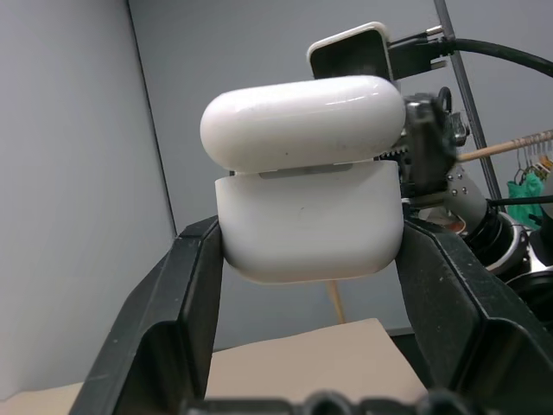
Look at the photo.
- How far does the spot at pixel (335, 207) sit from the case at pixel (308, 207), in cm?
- around 0.7 cm
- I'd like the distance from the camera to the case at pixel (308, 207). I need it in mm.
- around 87 mm
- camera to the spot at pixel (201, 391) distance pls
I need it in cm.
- around 7.0 cm
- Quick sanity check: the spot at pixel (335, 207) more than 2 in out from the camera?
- yes
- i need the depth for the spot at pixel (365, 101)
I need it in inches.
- around 3.0 in
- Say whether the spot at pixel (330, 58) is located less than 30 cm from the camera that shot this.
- yes
